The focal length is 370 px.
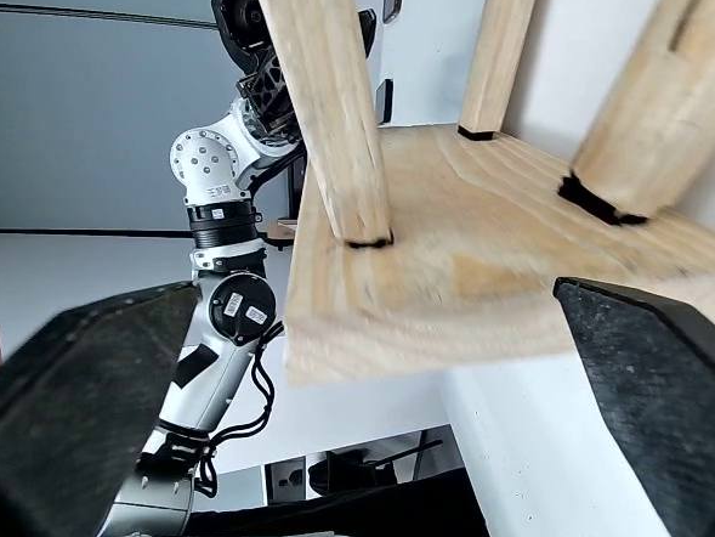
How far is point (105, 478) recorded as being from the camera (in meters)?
0.063

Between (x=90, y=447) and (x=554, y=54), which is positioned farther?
(x=554, y=54)

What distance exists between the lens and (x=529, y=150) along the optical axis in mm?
236

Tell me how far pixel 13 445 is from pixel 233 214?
0.318 metres

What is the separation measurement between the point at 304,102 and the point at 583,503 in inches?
9.45

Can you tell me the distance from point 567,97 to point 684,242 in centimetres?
12.8

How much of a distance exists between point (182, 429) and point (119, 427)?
0.344 meters

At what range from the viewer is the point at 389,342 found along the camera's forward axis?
0.360 feet

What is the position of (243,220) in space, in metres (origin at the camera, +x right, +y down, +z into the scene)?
(-0.107, -0.045, 0.354)

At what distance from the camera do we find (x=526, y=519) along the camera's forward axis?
0.249m

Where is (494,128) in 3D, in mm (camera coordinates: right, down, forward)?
(97, -99, 261)

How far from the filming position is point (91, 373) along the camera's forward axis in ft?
0.197

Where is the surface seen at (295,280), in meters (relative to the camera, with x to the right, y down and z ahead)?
(-0.020, 0.004, 0.118)

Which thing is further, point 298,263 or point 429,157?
point 429,157

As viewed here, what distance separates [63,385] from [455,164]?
20.9 centimetres

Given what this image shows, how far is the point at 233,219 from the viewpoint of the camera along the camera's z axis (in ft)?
1.142

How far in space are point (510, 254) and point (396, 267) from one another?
3.9cm

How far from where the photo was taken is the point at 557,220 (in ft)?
0.470

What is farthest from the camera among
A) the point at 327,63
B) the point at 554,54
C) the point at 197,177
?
the point at 197,177

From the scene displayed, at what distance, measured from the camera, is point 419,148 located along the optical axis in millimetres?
255

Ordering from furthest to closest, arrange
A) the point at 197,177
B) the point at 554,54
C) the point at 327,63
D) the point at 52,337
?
1. the point at 197,177
2. the point at 554,54
3. the point at 327,63
4. the point at 52,337

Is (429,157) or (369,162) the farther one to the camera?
(429,157)

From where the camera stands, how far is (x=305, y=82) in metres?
0.103
